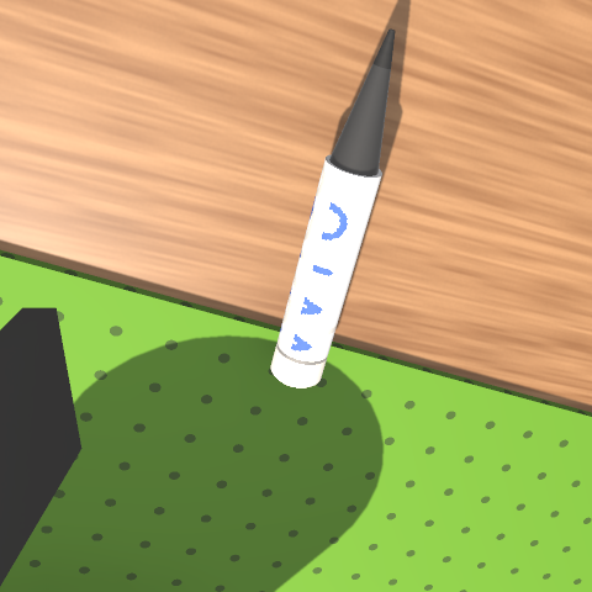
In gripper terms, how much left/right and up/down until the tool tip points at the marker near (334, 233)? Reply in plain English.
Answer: 1.8 cm to the left and 0.2 cm up to line up with the marker near (334, 233).
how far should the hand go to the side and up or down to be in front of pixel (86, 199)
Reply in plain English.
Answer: Go 7.3 cm to the left and 0.8 cm up.
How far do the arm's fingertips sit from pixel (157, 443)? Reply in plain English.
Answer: Looks like 11.5 cm.
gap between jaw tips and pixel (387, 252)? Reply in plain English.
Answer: I'd put it at 8.2 cm.
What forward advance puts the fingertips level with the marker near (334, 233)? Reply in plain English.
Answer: Approx. 6.1 cm.
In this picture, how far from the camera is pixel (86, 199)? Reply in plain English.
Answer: 16.9 cm, roughly.
